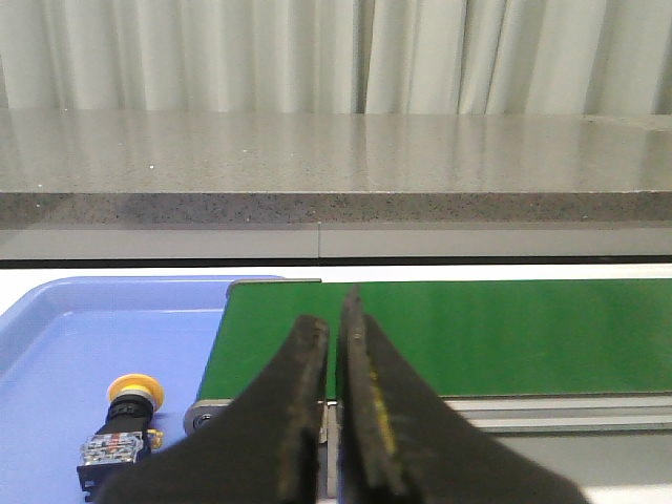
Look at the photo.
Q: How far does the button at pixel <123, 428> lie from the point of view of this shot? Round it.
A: 33 centimeters
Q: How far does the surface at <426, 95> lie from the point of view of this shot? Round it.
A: 115 centimeters
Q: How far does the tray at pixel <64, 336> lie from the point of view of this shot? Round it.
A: 48 centimeters
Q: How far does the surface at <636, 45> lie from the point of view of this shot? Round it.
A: 115 centimeters
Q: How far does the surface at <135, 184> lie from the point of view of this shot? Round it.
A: 62 centimeters
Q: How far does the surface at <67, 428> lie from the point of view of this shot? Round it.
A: 37 centimeters
